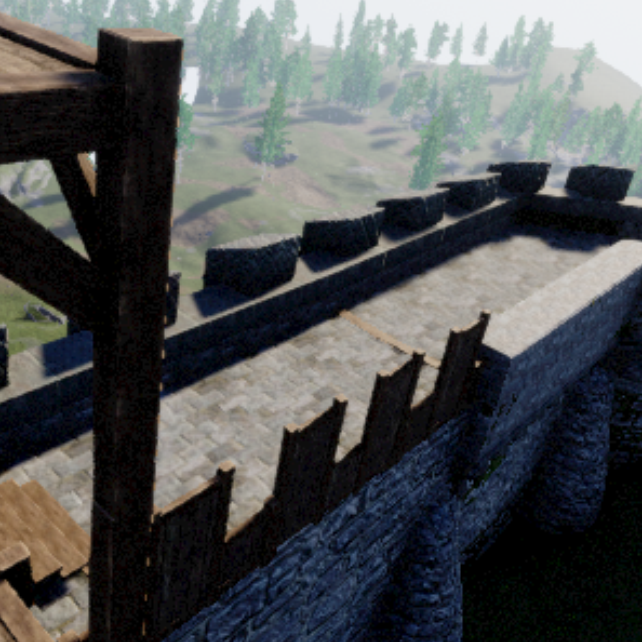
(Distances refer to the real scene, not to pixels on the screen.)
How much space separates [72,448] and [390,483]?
525 cm

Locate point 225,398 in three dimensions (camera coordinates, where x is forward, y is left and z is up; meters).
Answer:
(11.90, 1.65, -1.32)

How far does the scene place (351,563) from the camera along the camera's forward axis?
12266 mm

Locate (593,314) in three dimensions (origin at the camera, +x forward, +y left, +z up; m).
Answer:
(15.95, -6.14, 0.18)

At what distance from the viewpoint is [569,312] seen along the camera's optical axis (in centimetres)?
1463

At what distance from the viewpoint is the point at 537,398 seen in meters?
15.4

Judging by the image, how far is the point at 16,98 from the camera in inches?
110

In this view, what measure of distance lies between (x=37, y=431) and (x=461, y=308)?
9.89 m

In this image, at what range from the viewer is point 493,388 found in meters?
13.1

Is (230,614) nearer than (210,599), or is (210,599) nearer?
(210,599)

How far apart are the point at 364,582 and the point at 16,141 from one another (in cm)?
1206

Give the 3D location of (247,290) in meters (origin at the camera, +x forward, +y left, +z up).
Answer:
(12.89, 1.39, 0.58)

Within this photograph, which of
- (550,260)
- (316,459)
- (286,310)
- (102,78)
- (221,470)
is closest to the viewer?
(102,78)

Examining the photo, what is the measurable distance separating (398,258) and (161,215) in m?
13.1

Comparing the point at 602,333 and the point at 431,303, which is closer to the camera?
the point at 431,303

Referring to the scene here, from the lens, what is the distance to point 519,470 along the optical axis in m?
19.6

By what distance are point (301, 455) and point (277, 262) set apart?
5.20 metres

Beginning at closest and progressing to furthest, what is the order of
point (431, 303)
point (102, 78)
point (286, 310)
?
1. point (102, 78)
2. point (286, 310)
3. point (431, 303)

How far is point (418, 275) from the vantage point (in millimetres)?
17477

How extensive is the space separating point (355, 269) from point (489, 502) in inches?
303

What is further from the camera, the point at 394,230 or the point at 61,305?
the point at 394,230

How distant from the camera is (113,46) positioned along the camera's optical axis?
3101 mm

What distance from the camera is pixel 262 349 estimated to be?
13.4 metres
